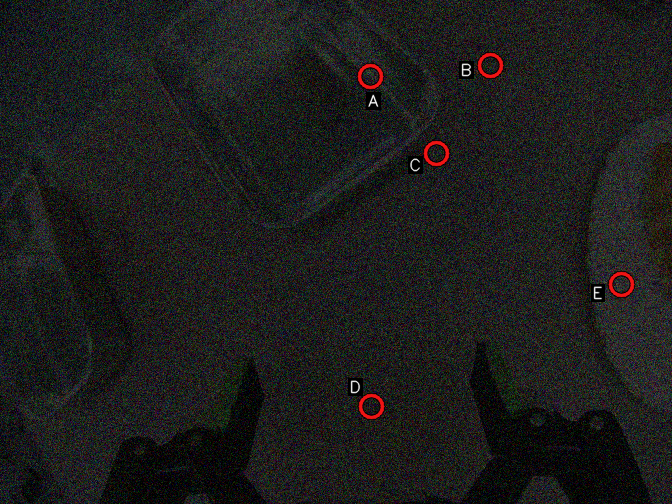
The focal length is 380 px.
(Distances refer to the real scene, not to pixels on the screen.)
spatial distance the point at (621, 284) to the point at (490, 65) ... 17.4 cm
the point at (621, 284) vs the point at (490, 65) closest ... The point at (621, 284)
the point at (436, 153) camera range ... 23.5 cm
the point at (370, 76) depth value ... 24.5 cm
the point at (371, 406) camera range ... 23.0 cm
